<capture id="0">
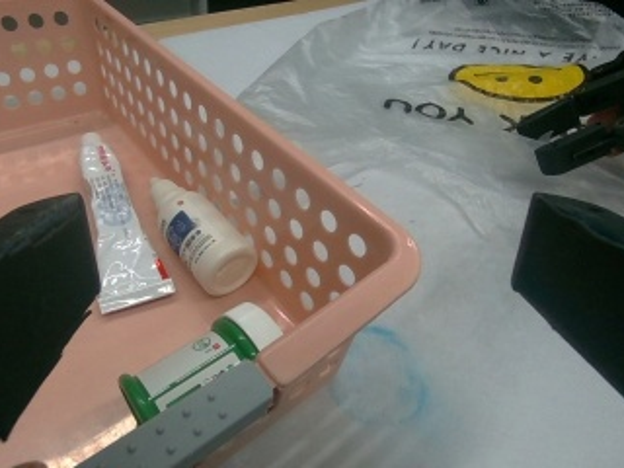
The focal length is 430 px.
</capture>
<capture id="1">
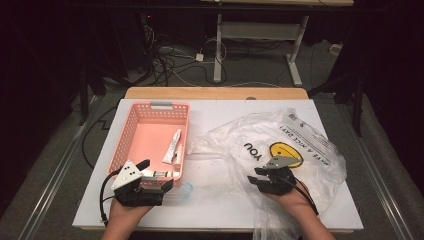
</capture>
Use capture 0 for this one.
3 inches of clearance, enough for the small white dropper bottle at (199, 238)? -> Yes
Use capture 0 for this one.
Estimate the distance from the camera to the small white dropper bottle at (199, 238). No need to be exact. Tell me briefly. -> The depth is 8 inches.
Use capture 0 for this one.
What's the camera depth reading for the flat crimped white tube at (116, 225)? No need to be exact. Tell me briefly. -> 9 inches, roughly.
